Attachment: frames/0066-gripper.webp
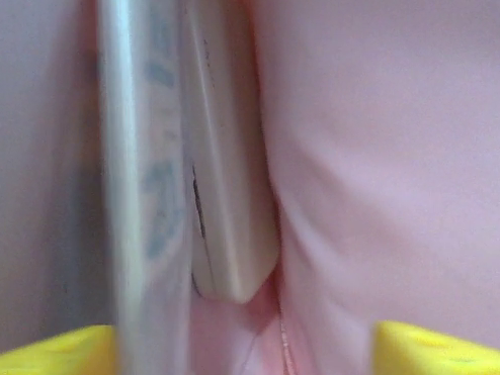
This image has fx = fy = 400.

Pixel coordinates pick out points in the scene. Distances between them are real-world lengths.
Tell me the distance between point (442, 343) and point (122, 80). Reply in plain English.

Roughly 8.3 centimeters in a straight line.

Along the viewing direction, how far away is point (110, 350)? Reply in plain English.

Roughly 8.5 centimeters from the viewpoint.

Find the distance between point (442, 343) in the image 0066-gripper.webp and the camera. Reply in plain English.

Looks like 7.7 centimeters.

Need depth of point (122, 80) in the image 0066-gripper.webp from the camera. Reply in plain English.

Looks like 8.4 centimeters.

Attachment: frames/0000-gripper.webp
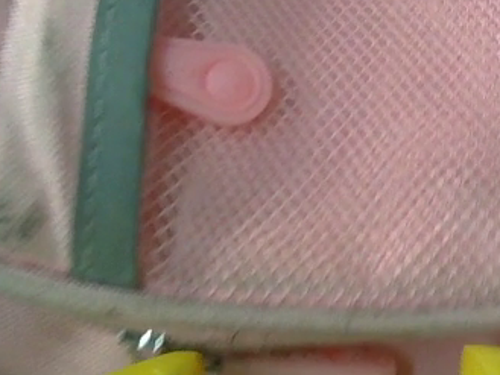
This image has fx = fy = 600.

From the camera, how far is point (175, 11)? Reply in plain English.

Depth: 10.4 centimeters.

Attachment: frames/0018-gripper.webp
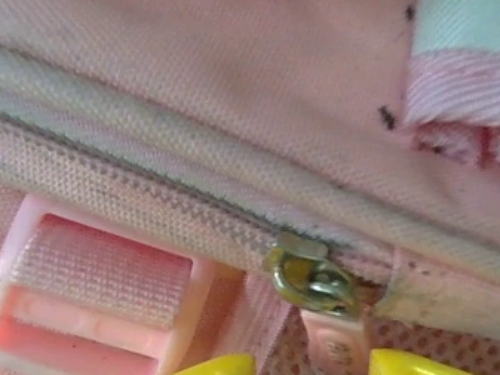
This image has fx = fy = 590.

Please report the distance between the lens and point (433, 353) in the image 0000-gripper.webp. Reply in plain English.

That's 10.1 centimeters.

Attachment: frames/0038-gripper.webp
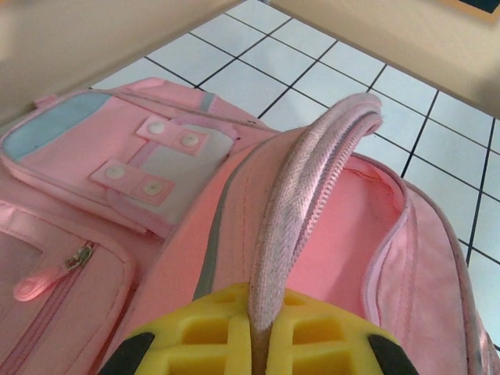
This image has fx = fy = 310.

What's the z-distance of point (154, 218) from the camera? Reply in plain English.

Approximately 25.8 centimeters.

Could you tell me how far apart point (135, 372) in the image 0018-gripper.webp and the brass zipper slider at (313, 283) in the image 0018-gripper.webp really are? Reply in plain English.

It's about 3.3 centimeters.

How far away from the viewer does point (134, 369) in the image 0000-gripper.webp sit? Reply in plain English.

I'd estimate 8.5 centimeters.

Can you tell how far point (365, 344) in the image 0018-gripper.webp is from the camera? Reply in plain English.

Maybe 10.2 centimeters.

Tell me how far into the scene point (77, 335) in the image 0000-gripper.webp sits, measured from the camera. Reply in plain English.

The depth is 10.4 centimeters.

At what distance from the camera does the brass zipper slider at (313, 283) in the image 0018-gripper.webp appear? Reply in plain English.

Roughly 10.2 centimeters.

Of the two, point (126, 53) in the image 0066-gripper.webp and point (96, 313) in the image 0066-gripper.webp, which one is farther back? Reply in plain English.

That's point (96, 313) in the image 0066-gripper.webp.

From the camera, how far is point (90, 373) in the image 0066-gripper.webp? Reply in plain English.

It's about 7.5 centimeters away.

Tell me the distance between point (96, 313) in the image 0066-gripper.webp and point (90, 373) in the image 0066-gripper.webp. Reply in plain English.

5.7 centimeters or so.

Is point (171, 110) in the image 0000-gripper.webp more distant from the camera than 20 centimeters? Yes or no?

No

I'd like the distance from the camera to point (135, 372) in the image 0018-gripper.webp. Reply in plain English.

Approximately 10.1 centimeters.

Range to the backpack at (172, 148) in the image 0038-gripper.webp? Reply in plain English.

The depth is 30.1 centimeters.

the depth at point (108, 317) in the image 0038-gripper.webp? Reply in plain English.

21.7 centimeters.

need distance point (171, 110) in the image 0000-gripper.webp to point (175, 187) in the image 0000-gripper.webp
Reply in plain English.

Just about 1.3 centimeters.

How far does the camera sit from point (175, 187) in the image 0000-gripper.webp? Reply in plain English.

Looks like 9.6 centimeters.

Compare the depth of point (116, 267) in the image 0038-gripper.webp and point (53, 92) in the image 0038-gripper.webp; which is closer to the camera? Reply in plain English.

That would be point (116, 267) in the image 0038-gripper.webp.

